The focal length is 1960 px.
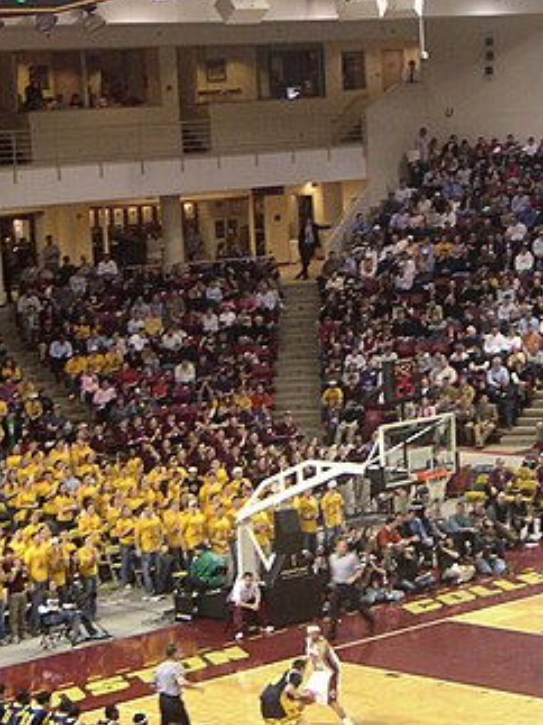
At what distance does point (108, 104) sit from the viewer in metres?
43.0

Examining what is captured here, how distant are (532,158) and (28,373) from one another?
41.6 feet

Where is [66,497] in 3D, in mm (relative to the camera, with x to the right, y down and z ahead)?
(-2846, 1868, 27344)

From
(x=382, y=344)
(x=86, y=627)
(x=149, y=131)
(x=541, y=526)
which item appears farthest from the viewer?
(x=149, y=131)

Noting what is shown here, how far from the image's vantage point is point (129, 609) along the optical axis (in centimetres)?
2687

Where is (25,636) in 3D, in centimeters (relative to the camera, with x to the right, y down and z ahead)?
(-315, 351, 2531)

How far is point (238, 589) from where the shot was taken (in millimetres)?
25076

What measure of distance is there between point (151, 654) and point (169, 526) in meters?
3.06

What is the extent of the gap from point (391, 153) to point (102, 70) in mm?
6834

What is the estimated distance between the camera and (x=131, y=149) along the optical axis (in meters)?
43.3

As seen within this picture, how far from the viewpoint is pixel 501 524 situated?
29.0 meters

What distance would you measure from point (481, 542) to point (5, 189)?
13529 mm

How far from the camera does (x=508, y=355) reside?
35232mm

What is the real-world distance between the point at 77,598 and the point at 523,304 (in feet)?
47.6

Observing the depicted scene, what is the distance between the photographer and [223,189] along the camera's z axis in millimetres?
40750

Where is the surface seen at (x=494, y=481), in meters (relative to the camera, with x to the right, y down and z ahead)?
(3.38, 1.80, 29.57)

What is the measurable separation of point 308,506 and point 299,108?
68.1 ft

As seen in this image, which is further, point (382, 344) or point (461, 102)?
point (461, 102)

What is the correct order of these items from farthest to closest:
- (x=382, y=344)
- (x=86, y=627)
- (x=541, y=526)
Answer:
(x=382, y=344), (x=541, y=526), (x=86, y=627)

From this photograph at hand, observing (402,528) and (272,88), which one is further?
(272,88)

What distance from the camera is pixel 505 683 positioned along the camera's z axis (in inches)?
867

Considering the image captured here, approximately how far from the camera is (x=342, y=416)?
34.3m

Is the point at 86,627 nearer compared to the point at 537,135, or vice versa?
the point at 86,627
